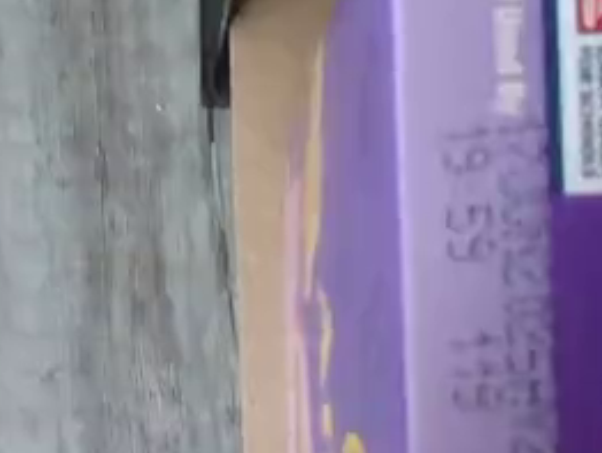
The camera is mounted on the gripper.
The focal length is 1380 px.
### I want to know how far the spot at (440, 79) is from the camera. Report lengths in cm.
12.0 centimetres from the camera.

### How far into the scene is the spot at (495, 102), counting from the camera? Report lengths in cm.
Estimated at 12.0 centimetres.

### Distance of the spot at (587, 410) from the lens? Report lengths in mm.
Roughly 118 millimetres.

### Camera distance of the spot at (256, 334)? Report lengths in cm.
Depth: 31.9 centimetres.

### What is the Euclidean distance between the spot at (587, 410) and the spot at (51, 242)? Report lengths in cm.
Best guess: 28.5 centimetres.

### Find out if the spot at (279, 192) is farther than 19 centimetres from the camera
Yes.

